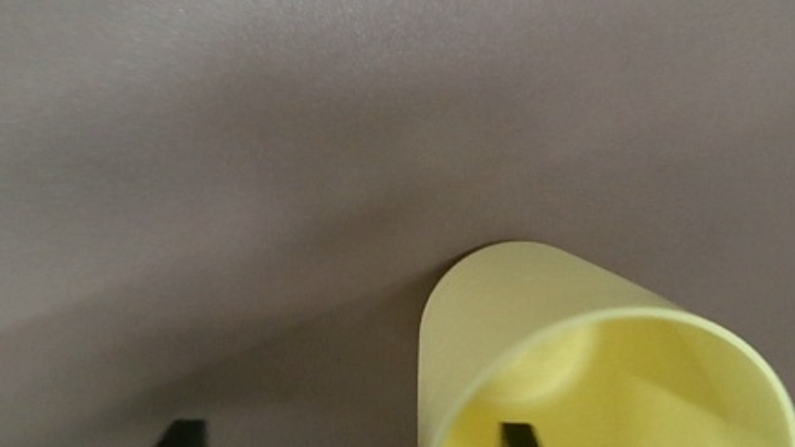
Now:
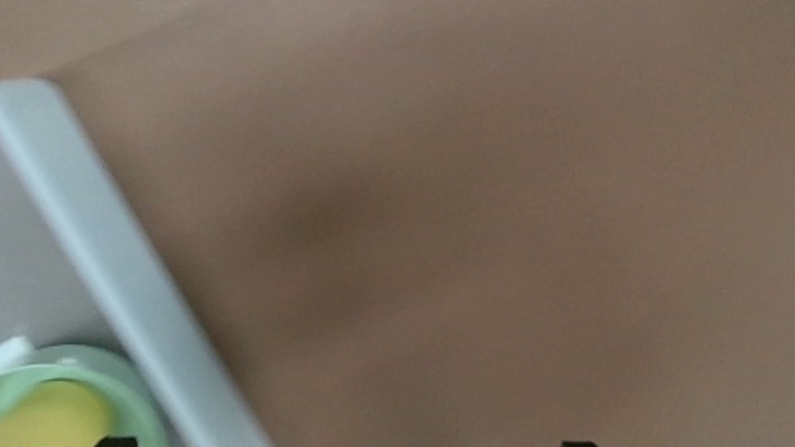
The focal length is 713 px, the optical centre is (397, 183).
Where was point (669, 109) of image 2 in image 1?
out of view
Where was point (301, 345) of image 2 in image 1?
out of view
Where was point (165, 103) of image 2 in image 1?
out of view
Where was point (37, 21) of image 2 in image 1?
out of view
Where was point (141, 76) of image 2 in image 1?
out of view
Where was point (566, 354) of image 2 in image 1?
out of view
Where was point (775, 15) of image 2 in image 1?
out of view
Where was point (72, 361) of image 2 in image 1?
out of view
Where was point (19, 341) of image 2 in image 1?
out of view
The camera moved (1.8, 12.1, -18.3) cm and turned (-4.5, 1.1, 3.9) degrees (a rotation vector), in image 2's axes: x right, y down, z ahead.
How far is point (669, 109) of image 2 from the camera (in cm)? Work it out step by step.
Same point in image 1: out of view, so can't triangulate
Depth ≈ 44.1 cm
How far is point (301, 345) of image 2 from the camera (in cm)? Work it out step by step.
Same point in image 1: out of view, so can't triangulate
Depth ≈ 45.0 cm
